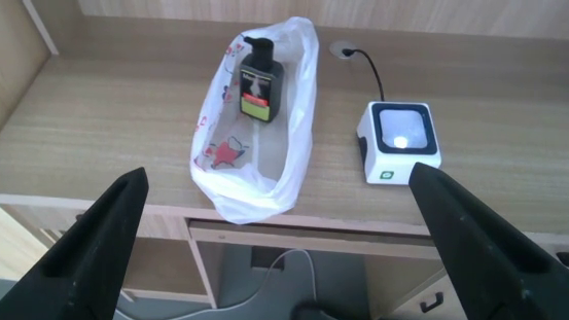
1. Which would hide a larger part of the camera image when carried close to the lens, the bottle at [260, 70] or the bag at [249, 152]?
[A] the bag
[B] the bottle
A
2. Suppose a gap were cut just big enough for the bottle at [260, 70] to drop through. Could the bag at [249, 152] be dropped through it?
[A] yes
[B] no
B
